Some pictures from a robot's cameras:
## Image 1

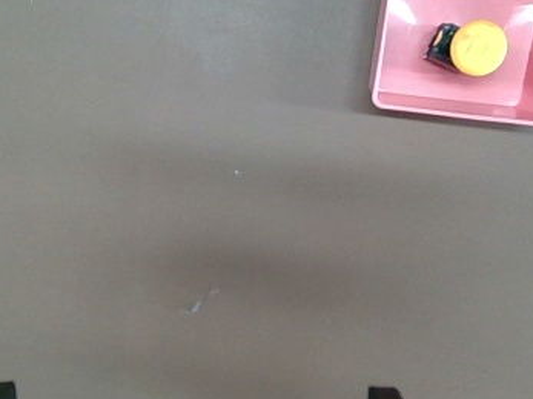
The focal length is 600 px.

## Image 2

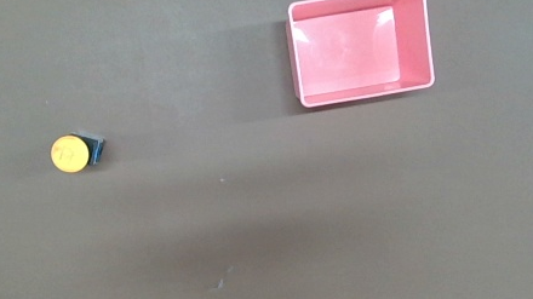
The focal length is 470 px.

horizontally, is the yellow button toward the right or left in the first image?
Right.
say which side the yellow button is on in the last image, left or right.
Left.
